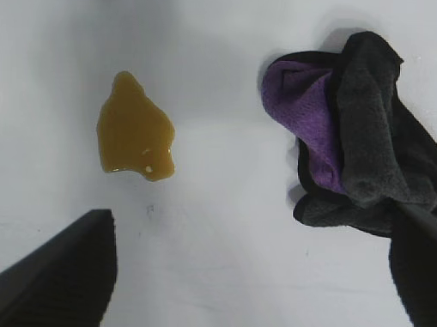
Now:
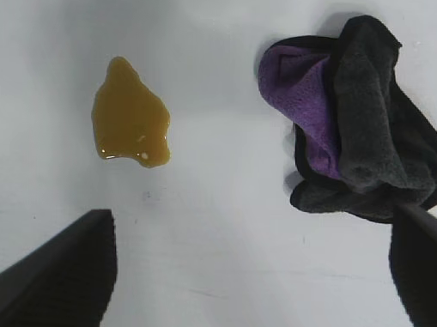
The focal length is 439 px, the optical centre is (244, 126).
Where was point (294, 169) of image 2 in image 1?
[297, 183]
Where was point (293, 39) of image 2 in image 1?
[295, 54]
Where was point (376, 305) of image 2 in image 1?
[380, 319]
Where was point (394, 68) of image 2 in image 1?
[396, 83]
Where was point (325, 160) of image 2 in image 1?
[328, 174]
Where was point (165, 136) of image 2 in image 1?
[169, 150]
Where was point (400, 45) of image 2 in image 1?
[401, 60]
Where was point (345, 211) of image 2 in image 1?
[348, 225]
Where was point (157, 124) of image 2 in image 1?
[161, 137]
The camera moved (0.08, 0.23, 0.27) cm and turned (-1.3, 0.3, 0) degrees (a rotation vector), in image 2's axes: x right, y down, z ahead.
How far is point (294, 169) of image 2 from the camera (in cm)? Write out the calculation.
In image 1: (297, 183)
Lens distortion: small
Without the rotation = (297, 183) rotated by (1.3, -0.3, 0) degrees = (295, 173)
Shift in y = 173 - 169 = 4 px, too small to triangulate
Depth by eye ≈ 29.0 cm
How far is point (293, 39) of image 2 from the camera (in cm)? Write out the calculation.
In image 1: (295, 54)
Lens distortion: small
Without the rotation = (295, 54) rotated by (1.3, -0.3, 0) degrees = (293, 44)
Shift in y = 44 - 39 = 5 px, too small to triangulate
Depth by eye ≈ 27.6 cm
